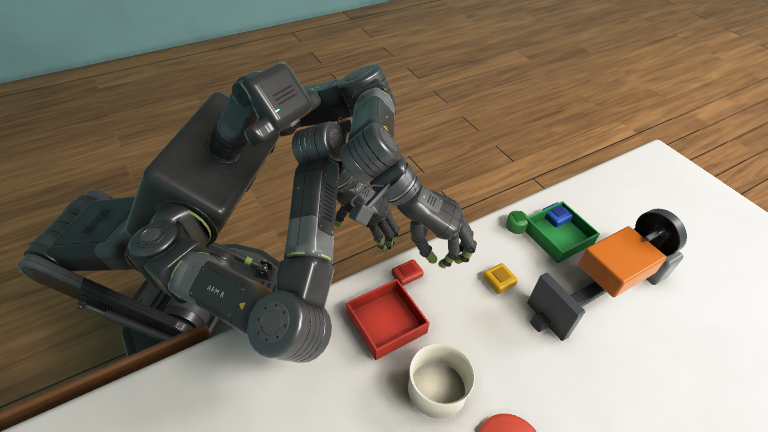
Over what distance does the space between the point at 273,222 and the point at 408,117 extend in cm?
99.1

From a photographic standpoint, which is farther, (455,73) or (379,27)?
(379,27)

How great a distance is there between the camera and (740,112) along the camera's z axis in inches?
111.07

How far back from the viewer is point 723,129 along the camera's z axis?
106.19 inches

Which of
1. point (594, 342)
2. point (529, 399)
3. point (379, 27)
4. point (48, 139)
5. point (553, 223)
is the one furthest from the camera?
point (379, 27)

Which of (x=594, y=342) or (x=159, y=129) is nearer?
(x=594, y=342)

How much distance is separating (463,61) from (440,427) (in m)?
2.670

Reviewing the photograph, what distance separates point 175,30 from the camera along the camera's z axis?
2946mm

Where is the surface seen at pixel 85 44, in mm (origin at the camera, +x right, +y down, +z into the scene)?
(-1676, -963, 2743)

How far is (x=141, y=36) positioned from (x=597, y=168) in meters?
2.729

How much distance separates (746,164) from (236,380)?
2748mm

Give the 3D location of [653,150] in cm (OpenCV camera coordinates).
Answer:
(69.9, -17.0, 126.6)

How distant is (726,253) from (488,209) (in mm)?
1183

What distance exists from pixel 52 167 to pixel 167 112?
593mm

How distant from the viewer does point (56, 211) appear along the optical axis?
2052mm

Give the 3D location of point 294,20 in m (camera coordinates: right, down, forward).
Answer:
(-0.605, -1.322, 3.305)

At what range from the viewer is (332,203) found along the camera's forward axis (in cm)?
78.1

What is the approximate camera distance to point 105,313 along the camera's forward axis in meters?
1.301

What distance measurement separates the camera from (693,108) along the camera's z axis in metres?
2.825

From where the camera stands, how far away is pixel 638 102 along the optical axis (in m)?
2.840

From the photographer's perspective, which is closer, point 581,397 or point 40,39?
point 581,397

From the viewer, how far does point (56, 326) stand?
1695mm

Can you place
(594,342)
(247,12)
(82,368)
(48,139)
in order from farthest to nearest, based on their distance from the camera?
1. (247,12)
2. (48,139)
3. (82,368)
4. (594,342)
